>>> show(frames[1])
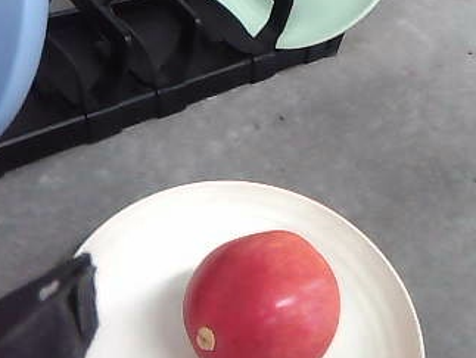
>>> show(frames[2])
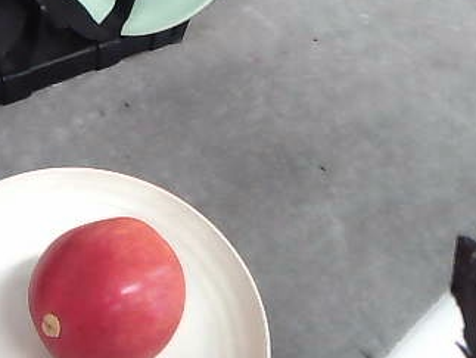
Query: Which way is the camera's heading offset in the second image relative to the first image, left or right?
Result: right
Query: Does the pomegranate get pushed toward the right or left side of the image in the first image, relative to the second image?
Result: right
